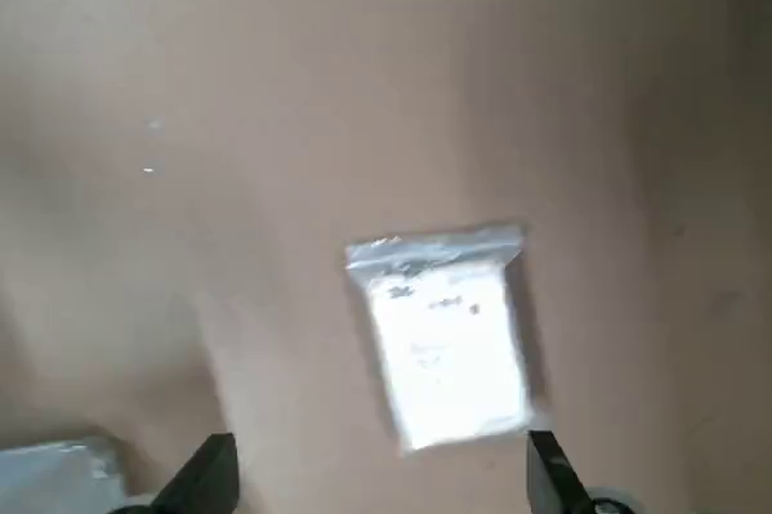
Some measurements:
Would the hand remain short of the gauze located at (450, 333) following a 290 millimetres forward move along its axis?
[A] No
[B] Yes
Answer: A
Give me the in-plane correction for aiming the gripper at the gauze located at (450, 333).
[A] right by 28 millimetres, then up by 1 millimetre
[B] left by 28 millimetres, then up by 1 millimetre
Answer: A
